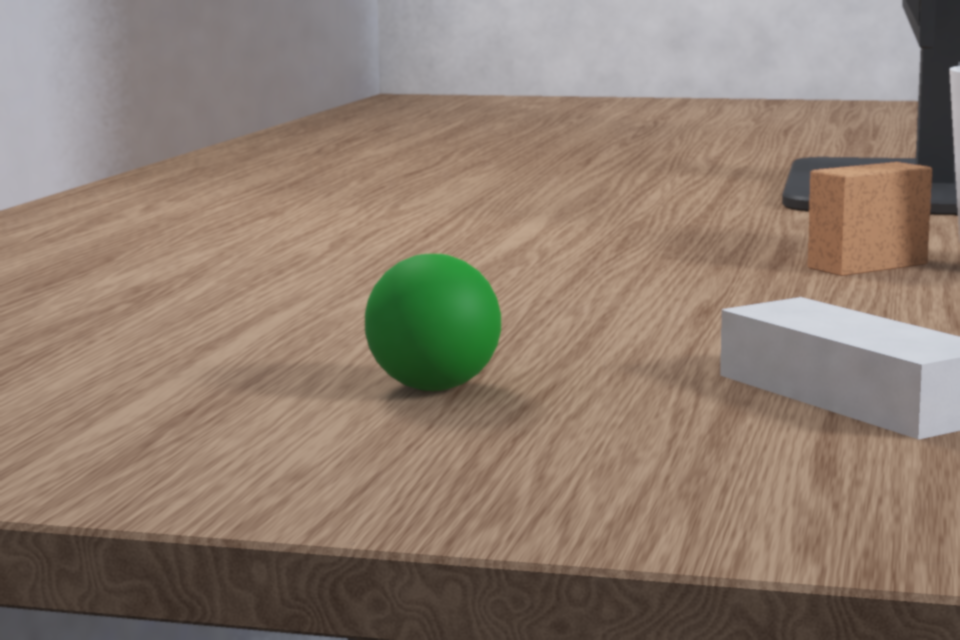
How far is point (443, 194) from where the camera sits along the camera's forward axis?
4.154 ft

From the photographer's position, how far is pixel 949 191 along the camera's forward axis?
3.902ft

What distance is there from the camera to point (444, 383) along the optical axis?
712 millimetres

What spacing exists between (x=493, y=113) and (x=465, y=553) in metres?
1.309

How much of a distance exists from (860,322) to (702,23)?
1272 mm

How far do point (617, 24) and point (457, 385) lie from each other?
130.5cm

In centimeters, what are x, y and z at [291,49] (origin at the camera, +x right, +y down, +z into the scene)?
(-18.8, -27.0, 175.7)

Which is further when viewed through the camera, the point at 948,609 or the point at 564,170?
the point at 564,170

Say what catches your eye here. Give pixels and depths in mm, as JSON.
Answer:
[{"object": "block", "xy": [846, 363], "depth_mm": 681}, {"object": "box", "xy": [869, 218], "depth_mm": 959}]

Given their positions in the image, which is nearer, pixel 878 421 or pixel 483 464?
pixel 483 464

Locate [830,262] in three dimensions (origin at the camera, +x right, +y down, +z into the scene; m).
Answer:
(0.192, -0.031, 0.963)

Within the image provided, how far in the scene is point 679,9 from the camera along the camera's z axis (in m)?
1.944

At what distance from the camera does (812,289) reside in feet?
3.029

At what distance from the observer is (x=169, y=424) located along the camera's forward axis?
0.683 m

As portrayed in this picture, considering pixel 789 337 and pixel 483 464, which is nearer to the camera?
pixel 483 464

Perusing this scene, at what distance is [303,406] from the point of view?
0.706 m

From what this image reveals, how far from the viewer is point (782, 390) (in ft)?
2.347

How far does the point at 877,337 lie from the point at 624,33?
1317 millimetres
